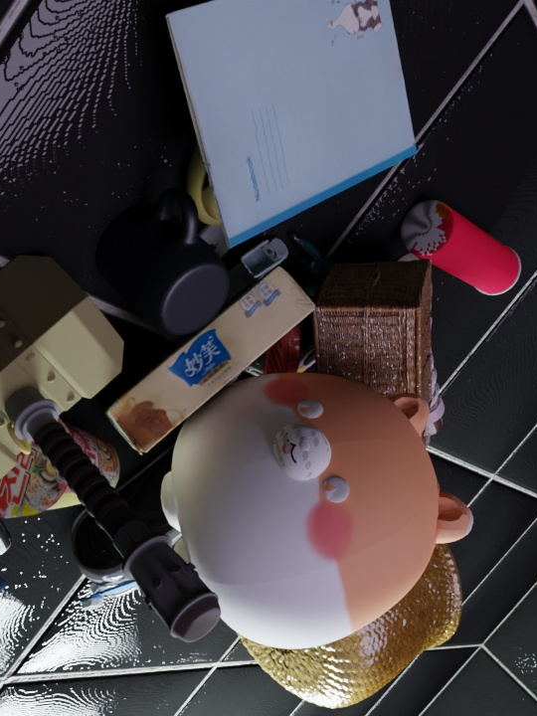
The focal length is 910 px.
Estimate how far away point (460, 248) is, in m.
1.103
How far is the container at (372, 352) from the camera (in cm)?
99.3
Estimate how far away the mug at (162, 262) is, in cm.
78.9
